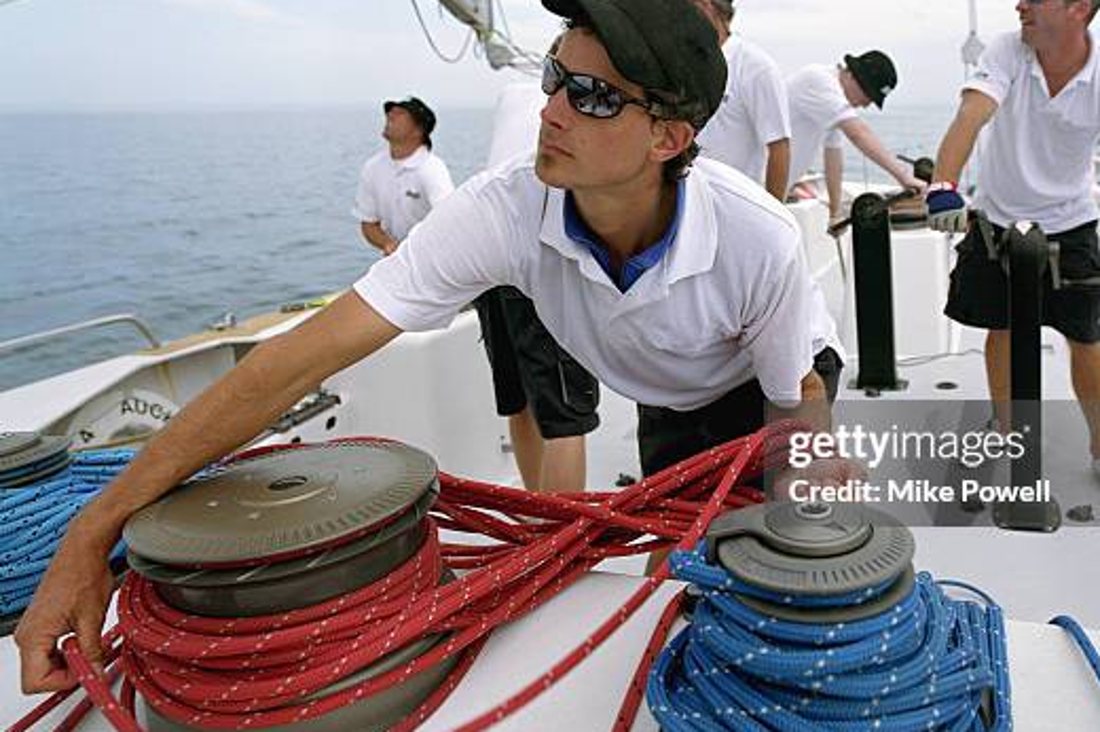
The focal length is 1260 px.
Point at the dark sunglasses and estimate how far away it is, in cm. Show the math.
Pixel: (591, 92)
Edges: (540, 75), (665, 117)
Apparent size = √((665 - 540)² + (117 - 75)²) = 132 px
Physical size ≈ 13.6 cm
Depth = focal length × physical size / apparent size = 1260 × 13.6 / 132 = 129.8 cm
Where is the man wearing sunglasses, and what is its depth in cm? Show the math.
Pixel: (555, 242)
Edges: (22, 623), (745, 178)
Apparent size = √((745 - 22)² + (623 - 178)²) = 849 px
Physical size ≈ 96.4 cm
Depth = focal length × physical size / apparent size = 1260 × 96.4 / 849 = 143.1 cm
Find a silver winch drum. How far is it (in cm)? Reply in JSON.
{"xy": [292, 565], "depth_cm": 101.4}
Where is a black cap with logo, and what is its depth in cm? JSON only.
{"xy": [654, 45], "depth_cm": 127.5}
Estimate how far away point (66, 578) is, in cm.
112.0
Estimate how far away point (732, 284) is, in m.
1.45
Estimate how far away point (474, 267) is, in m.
1.43
